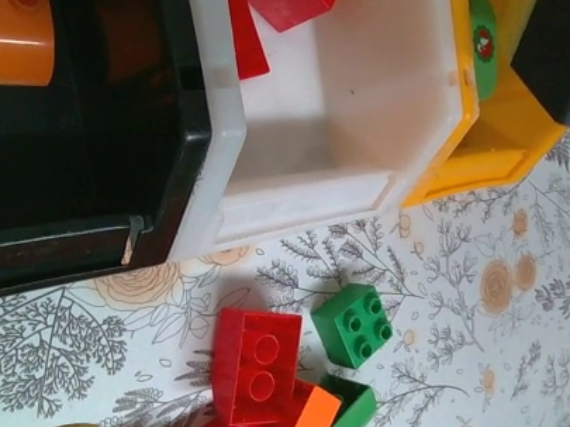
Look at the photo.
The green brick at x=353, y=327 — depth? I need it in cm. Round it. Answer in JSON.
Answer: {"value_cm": 28}
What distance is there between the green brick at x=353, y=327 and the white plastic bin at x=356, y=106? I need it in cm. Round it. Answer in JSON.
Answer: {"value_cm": 11}
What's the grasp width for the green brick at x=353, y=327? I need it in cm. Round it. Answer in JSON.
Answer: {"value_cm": 4}
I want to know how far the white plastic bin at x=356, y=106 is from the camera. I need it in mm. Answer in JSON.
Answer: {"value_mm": 270}
